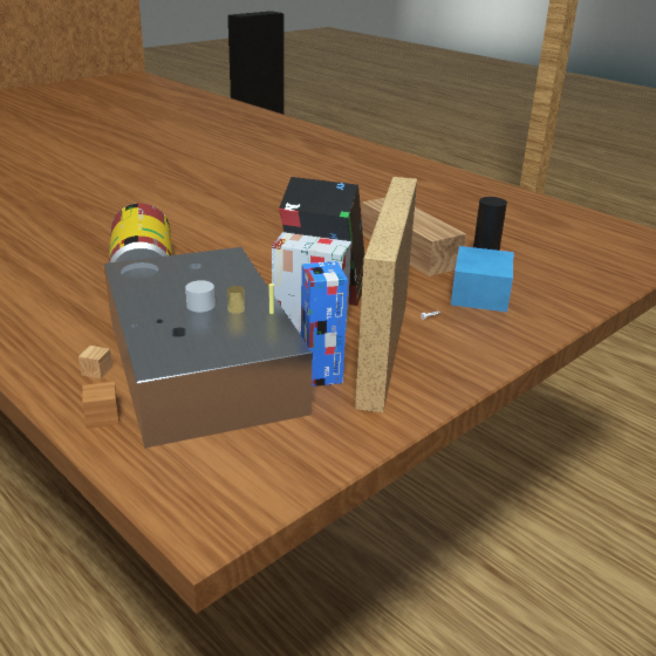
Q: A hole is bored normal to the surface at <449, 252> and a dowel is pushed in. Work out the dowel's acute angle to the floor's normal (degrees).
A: about 90 deg
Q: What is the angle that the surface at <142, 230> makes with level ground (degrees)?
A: about 7 deg
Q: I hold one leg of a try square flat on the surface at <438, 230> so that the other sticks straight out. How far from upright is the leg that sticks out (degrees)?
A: about 0 deg
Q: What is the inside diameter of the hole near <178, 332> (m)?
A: about 0.016 metres
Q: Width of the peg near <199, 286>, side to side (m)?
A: about 0.024 metres
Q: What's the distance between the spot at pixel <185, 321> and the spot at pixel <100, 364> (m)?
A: about 0.092 metres
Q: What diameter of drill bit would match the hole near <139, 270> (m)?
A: about 0.035 metres
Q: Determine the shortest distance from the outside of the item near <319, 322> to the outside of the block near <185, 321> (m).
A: about 0.011 metres
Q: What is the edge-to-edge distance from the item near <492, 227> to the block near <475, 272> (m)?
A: about 0.028 metres
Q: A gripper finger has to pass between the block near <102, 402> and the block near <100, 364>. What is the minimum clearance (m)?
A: about 0.045 metres
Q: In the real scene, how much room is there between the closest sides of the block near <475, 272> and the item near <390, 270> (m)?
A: about 0.049 metres
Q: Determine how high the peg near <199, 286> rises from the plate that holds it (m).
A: about 0.018 metres
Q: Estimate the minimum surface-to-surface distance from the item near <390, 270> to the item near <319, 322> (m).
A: about 0.017 metres
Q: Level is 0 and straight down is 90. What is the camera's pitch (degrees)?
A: about 30 deg
